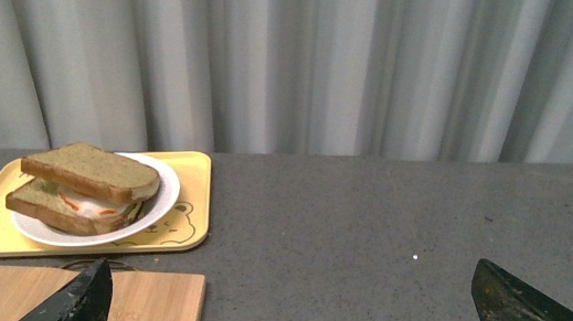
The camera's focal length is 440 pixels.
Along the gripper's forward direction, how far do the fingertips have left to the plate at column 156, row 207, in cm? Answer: It's 36.3 centimeters.
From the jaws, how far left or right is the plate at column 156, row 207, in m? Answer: 0.119 meters to the left, approximately.
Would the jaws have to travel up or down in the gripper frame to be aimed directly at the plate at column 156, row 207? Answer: It's down.
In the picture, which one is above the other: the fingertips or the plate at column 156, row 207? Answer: In the picture, the plate at column 156, row 207 is above the fingertips.
